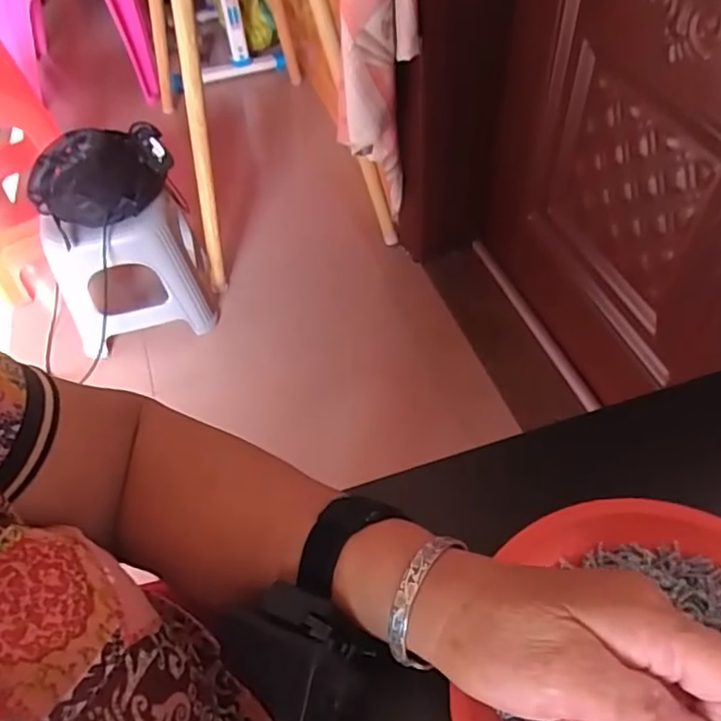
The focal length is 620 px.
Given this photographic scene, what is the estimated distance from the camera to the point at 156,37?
181.7 centimetres

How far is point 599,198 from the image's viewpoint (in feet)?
3.511

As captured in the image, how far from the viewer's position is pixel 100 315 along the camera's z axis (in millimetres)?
1347

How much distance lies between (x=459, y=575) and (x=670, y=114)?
855mm

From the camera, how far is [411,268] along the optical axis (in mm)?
1583

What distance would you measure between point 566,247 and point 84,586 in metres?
1.150

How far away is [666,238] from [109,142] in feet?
3.445

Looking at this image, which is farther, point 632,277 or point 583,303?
point 583,303

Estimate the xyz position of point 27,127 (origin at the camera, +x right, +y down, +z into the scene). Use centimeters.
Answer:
(-68.3, -47.7, 129.1)

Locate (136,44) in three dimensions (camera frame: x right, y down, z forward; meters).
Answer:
(-0.680, -0.957, 1.910)

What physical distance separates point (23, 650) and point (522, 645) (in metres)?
0.173

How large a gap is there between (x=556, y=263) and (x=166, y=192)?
837mm

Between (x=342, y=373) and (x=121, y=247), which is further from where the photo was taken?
(x=342, y=373)

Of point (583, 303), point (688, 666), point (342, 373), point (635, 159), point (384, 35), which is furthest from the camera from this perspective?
point (342, 373)

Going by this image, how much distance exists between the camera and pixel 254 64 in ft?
6.993

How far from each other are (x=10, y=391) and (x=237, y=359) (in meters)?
1.269

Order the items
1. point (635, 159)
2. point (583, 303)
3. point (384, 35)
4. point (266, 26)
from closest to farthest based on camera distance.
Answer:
point (635, 159) < point (384, 35) < point (583, 303) < point (266, 26)

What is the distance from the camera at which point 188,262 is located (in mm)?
1413

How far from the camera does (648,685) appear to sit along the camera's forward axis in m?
0.202

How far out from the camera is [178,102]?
2002 mm

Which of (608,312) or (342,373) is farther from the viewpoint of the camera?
(342,373)

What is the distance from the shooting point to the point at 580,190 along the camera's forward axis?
1158 millimetres

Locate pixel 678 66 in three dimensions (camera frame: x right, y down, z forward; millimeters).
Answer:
(416, -384, 816)
